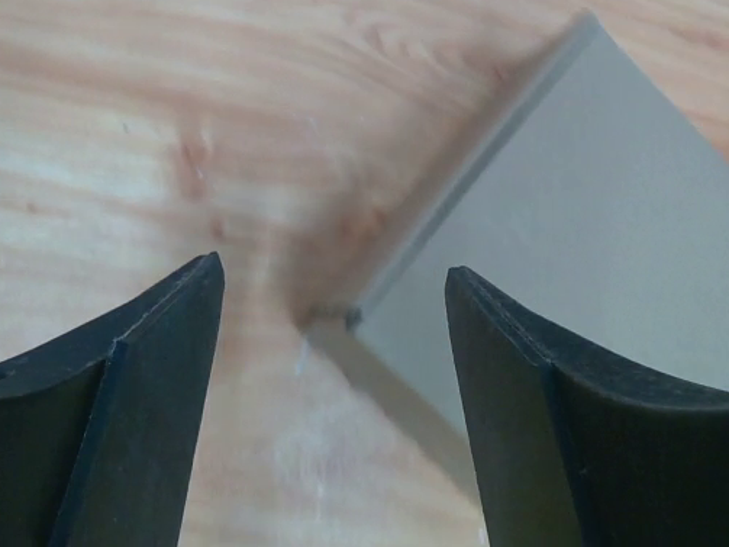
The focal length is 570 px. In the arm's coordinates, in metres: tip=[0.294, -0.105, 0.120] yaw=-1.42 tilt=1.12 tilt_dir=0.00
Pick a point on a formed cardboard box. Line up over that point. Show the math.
Formed cardboard box: pixel (592, 205)
Where the gripper would land: (260, 297)
Offset right in the image ~ 0.126 m
Offset up in the image ~ 0.039 m
Image right, in the arm's axes = (cos(yaw), sin(yaw)) = (cos(-1.42), sin(-1.42)) = (0.150, -0.989)
Image up, in the arm's axes = (-sin(yaw), cos(yaw)) = (0.989, 0.150)
Move = offset right * image right + offset up * image up = 0.126 * (0.150, -0.989) + 0.039 * (0.989, 0.150) = (0.057, -0.119) m
New position = tip + move = (0.294, -0.105) + (0.057, -0.119) = (0.351, -0.224) m
Distance to move = sqrt(0.057**2 + (-0.119)**2) = 0.132 m
Lined up before moving (within 0.02 m)? 0.132 >= 0.02, so no
